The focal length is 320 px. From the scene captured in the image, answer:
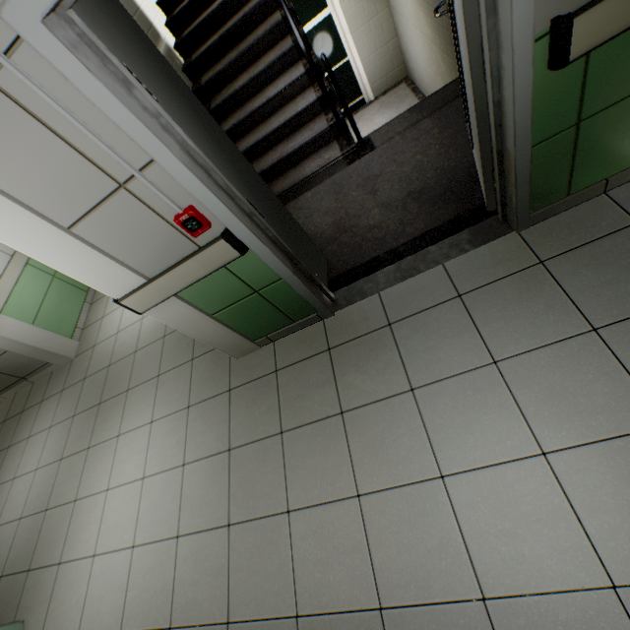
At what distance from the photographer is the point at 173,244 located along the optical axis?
5.89ft

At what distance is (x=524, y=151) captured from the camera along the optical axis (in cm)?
162

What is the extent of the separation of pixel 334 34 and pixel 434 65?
8.37 feet

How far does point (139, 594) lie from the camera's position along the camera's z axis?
2311 millimetres

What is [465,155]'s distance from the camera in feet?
8.64

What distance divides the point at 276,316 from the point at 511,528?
1881 millimetres

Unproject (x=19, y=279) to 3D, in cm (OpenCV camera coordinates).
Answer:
(-411, -50, 438)

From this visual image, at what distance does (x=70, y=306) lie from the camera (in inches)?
193

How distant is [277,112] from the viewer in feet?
11.9

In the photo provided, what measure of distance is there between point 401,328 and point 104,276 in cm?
192

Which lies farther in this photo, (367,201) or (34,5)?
(367,201)

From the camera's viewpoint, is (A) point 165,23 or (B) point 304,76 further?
(A) point 165,23

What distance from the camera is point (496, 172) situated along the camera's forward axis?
1.88 m

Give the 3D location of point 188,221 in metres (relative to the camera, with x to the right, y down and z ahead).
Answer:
(-0.66, -0.48, 1.64)

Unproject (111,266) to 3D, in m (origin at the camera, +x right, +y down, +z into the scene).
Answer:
(-1.17, -0.28, 1.82)

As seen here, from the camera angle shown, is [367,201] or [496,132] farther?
[367,201]

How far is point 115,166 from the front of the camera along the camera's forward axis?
141 cm

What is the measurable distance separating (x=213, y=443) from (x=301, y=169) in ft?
9.48

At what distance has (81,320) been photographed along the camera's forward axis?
4.93 meters

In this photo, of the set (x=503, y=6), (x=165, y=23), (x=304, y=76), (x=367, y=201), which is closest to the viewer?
(x=503, y=6)

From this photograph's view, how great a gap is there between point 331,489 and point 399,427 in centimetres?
58

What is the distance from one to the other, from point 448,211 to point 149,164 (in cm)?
208

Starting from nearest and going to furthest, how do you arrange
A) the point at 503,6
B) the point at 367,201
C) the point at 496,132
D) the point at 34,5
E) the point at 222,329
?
the point at 34,5 → the point at 503,6 → the point at 496,132 → the point at 222,329 → the point at 367,201
